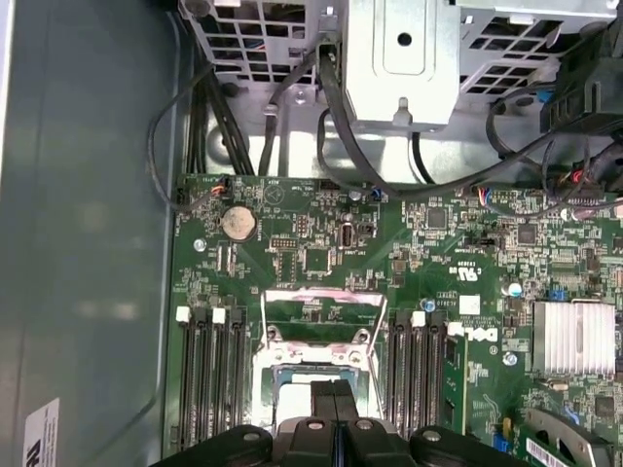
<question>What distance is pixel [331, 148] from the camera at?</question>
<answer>That's 25.5 cm.</answer>
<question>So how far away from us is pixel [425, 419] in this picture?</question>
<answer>Roughly 23.3 cm from the viewpoint.</answer>
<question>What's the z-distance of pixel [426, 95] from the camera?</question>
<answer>16.1 cm or so.</answer>
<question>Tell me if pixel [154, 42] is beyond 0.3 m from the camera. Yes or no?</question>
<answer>No.</answer>
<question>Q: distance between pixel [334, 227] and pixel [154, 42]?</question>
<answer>Close to 14.1 cm.</answer>
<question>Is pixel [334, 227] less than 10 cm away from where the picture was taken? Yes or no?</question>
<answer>No.</answer>
